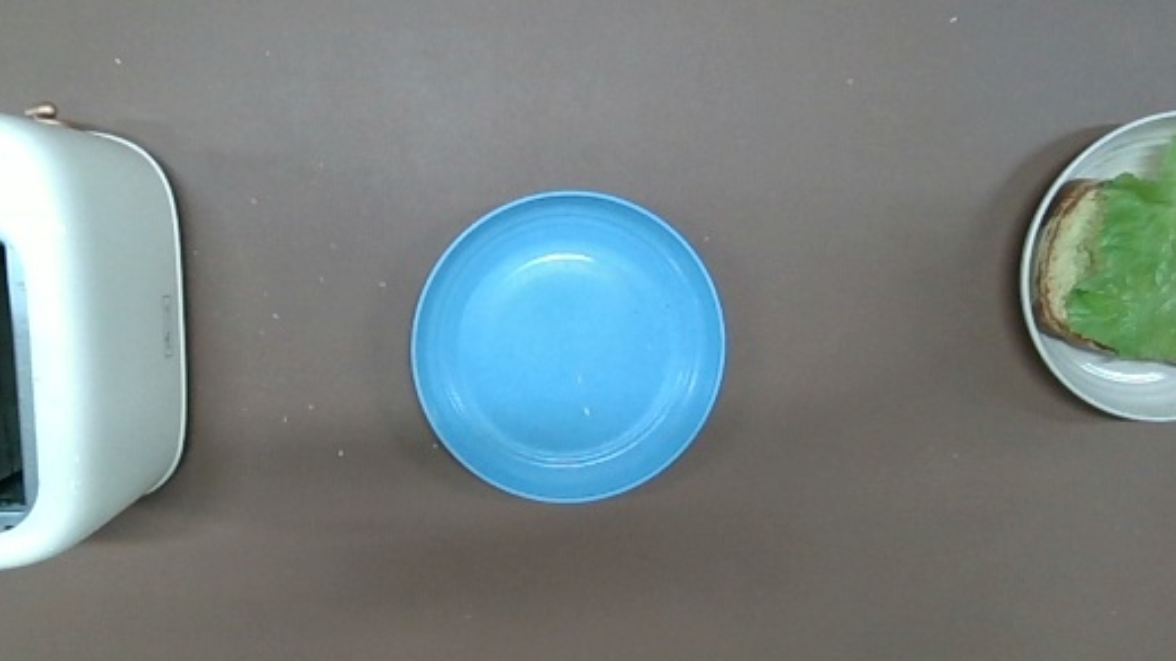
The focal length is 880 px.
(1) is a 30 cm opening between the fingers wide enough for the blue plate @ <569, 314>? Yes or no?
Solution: yes
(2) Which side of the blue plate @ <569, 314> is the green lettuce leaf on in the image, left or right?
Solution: right
